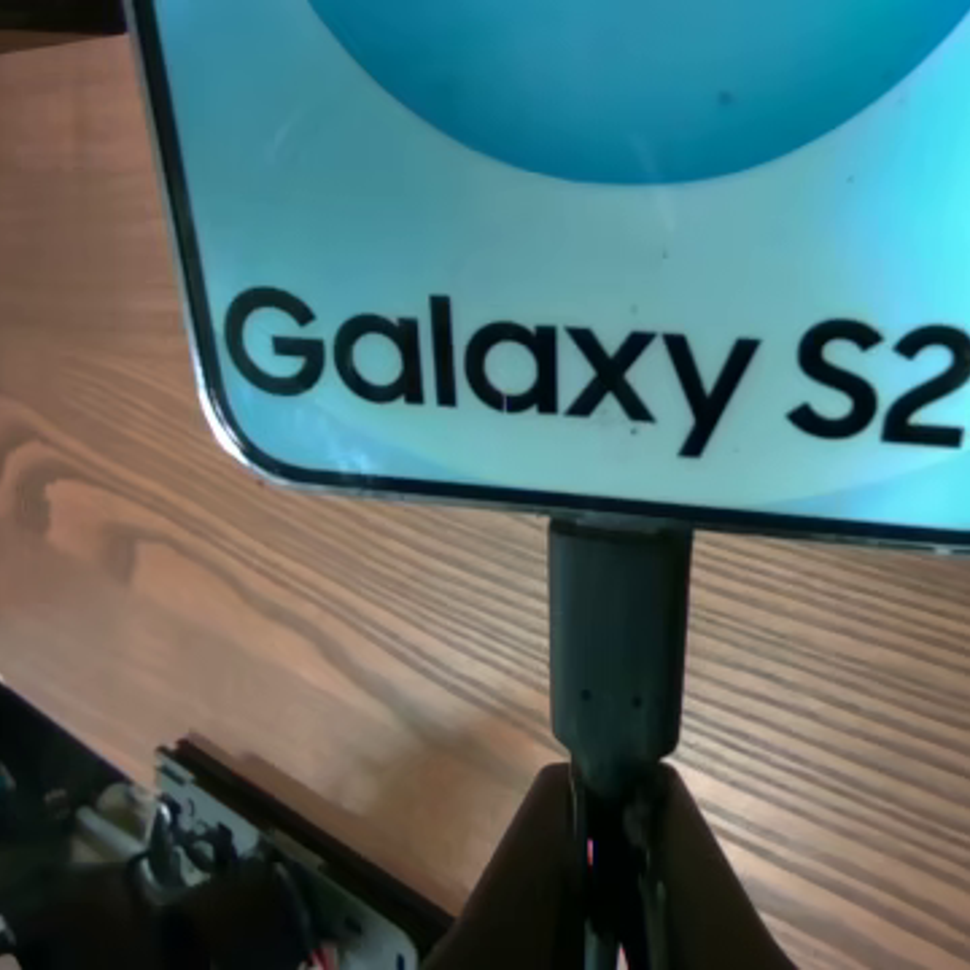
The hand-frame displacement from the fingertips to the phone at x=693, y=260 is 0.6 cm to the right, 6.0 cm up and 1.0 cm back.
